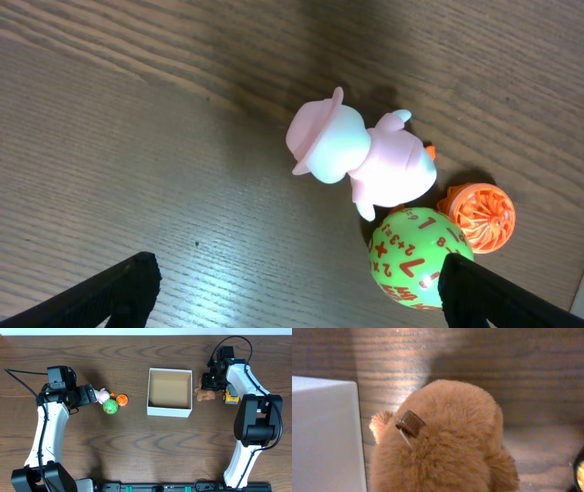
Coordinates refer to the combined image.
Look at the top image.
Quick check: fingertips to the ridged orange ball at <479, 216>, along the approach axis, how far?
Roughly 10.5 cm.

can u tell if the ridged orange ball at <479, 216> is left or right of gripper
Right for the ridged orange ball at <479, 216>.

